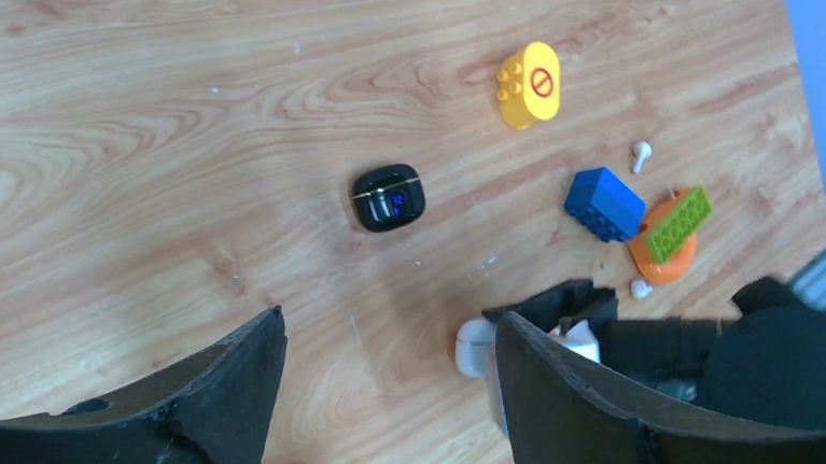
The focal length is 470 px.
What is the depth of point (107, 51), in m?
0.268
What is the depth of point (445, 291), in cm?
37.1
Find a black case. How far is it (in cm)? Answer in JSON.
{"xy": [388, 197], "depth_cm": 32.4}
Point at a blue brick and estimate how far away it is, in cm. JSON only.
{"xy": [603, 202], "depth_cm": 40.6}
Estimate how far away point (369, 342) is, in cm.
34.2
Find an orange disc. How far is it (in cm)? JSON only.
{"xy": [662, 264], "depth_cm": 45.4}
